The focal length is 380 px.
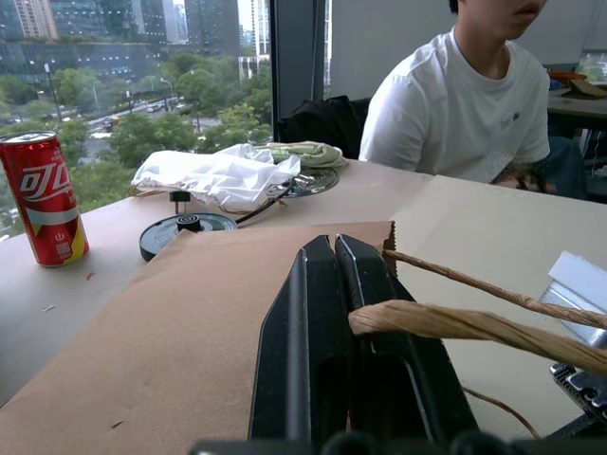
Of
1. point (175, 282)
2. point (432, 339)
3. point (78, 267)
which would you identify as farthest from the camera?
point (78, 267)

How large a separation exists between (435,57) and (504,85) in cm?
17.1

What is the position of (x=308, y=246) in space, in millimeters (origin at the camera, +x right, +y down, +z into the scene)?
(1, 3, 87)

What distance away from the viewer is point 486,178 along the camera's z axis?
913 millimetres

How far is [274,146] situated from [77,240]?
16.75 inches

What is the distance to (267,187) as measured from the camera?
1.822 feet

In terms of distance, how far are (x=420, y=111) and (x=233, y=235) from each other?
72.8 centimetres

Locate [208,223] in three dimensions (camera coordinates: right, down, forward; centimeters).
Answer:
(-12.1, -1.2, 48.1)

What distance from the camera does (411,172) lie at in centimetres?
75.4

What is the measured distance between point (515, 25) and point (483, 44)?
0.07 meters

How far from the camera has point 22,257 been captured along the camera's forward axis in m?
0.45

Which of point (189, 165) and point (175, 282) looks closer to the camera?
point (175, 282)

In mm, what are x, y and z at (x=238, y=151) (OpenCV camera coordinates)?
(-122, -157, 718)

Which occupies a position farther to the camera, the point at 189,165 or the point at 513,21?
the point at 513,21

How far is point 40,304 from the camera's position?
372 mm

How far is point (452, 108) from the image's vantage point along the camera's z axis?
0.84 metres

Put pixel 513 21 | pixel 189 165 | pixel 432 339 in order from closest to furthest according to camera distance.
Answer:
pixel 432 339 → pixel 189 165 → pixel 513 21

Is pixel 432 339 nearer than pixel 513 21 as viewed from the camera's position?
Yes

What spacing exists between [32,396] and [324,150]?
2.111ft

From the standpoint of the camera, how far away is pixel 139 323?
0.590 ft

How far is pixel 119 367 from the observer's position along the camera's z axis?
0.16m

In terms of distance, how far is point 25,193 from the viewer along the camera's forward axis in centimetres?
39.3

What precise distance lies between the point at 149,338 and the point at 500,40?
36.67 inches
